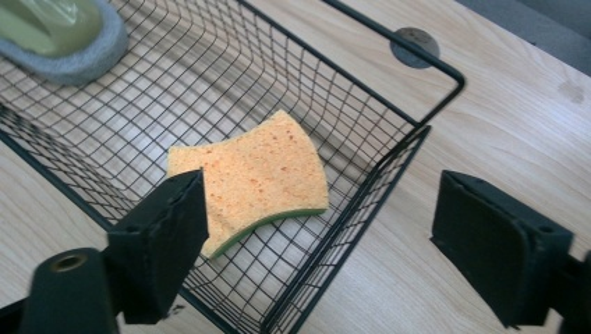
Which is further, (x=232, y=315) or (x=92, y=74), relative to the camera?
(x=92, y=74)

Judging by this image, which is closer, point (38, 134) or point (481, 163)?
point (38, 134)

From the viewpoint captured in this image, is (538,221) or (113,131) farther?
(113,131)

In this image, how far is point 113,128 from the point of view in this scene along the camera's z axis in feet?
0.756

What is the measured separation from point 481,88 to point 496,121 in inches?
1.38

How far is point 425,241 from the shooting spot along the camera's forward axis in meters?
0.223

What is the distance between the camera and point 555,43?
108.9 centimetres

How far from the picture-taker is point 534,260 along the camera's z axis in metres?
0.060

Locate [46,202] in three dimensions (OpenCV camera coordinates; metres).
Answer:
(-0.173, 0.025, 0.209)

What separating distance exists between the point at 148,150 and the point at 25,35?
0.396 feet

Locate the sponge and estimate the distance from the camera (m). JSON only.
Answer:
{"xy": [254, 173], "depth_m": 0.202}

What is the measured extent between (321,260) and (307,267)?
0.037ft

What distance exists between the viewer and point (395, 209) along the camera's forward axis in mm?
229

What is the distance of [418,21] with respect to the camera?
0.298 metres

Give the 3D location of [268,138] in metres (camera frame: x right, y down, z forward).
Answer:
(-0.018, -0.019, 0.208)

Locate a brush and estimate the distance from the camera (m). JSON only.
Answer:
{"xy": [60, 35], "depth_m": 0.218}

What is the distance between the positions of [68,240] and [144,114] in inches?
4.03

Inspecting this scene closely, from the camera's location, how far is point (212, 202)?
0.195m

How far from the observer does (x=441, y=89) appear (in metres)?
0.271
